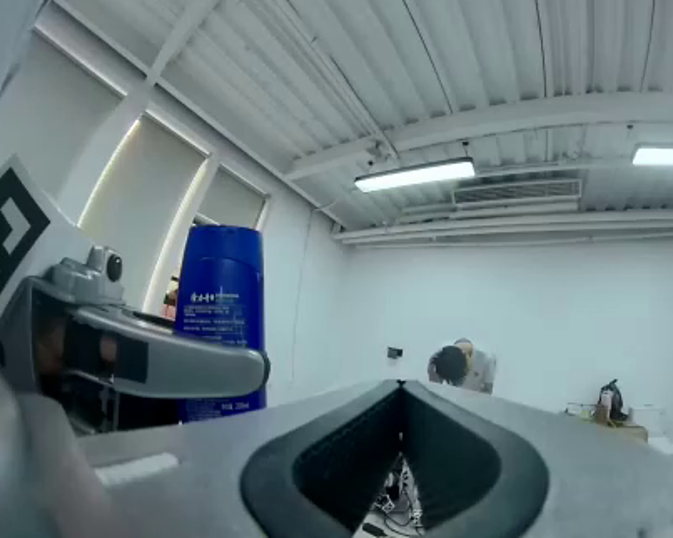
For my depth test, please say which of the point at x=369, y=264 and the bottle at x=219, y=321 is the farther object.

point at x=369, y=264

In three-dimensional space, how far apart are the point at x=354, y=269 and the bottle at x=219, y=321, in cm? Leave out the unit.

370.8

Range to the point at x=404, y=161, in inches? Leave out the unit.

90.2

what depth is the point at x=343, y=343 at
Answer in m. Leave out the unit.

3.548

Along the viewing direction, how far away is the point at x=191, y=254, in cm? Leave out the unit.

15.8

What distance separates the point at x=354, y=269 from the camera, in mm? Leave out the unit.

3843

